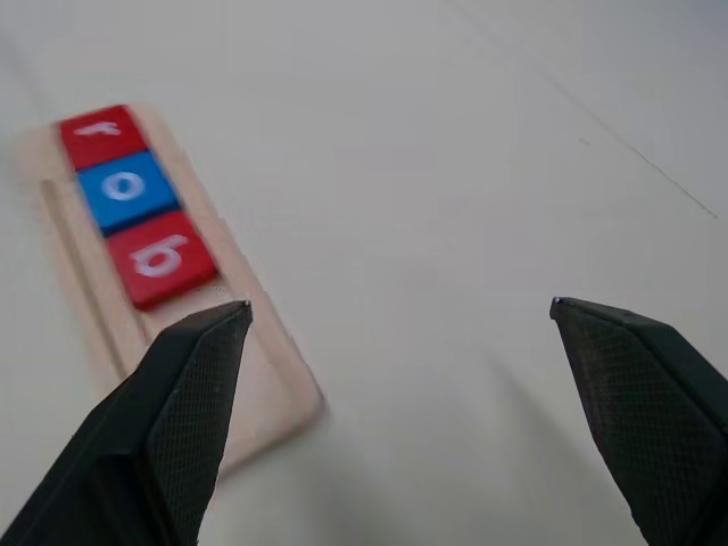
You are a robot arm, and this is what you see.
> Say the depth of the spot at pixel (501, 419). Use inches. A rough figure will do.
about 6 inches
> Between the spot at pixel (501, 419) and the spot at pixel (672, 190), what's the distance, in inches? A rough figure will do.
about 7 inches
> Tell me the distance from the viewpoint to the spot at pixel (140, 199). Use inches. A rough figure will do.
about 7 inches
> Of the spot at pixel (237, 187) and the spot at pixel (159, 524), which one is farther from the camera?
the spot at pixel (237, 187)
